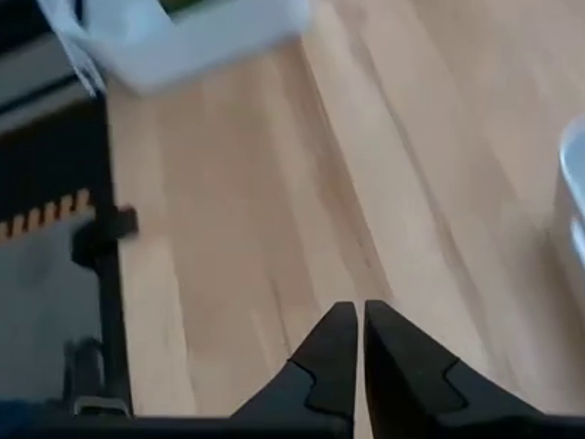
### If you stretched a string from the spot at (62, 93) straight to the spot at (48, 261), how long would it be?
approx. 27.6 inches

### What distance separates the spot at (78, 184) from the camera?
approx. 17.4 inches

### Straight-line distance, the spot at (261, 220) to the spot at (545, 394)?
approx. 8.1 inches

### Given 22 inches, is the spot at (142, 400) nearer the camera than that?
yes

### Which is closest to the camera between the spot at (48, 261) and the spot at (545, 394)?
the spot at (545, 394)

### Where along the depth axis is the spot at (62, 93), counting from the camera?
approx. 71.5 inches

### Depth reading at the spot at (261, 220)?
approx. 13.3 inches

